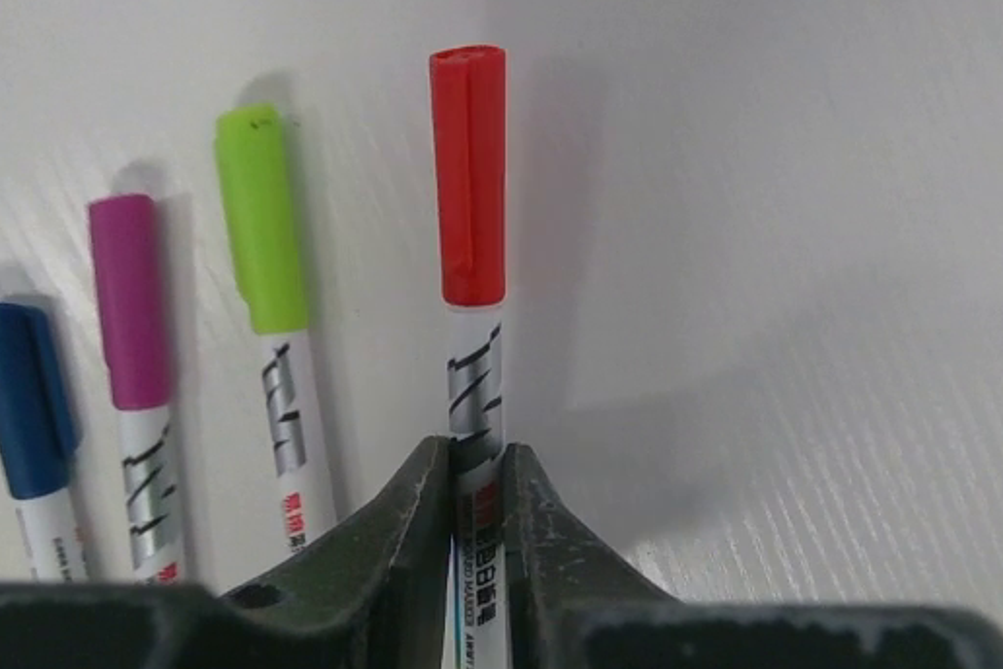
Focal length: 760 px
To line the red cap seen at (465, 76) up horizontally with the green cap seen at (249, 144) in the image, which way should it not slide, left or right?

right

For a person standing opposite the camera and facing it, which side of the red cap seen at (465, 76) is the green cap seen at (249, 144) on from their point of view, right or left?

right

